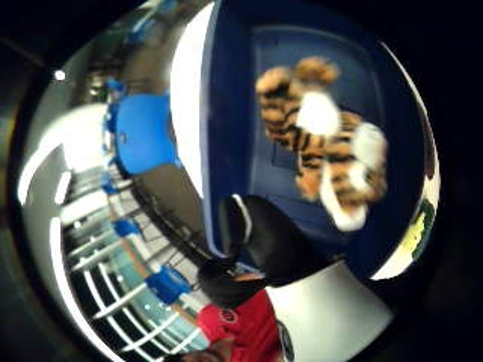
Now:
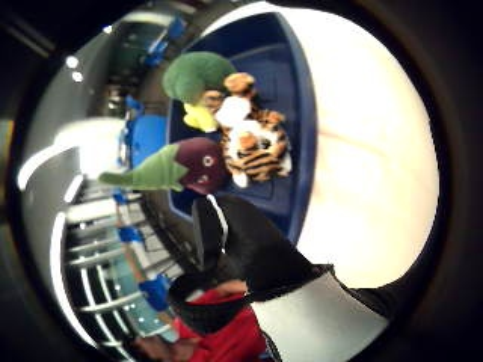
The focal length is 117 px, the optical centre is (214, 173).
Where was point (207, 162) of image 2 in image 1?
moved
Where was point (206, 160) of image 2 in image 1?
moved
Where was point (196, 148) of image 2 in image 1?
moved
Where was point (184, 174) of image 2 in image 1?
moved
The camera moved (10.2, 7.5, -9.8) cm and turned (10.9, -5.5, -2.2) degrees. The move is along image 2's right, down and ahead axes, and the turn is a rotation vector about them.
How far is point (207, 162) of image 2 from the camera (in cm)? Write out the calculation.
Match in image 1: it moved, so can't triangulate
Depth by eye ~ 21.0 cm
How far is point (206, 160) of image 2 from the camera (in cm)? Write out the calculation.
Match in image 1: it moved, so can't triangulate
Depth by eye ~ 20.7 cm
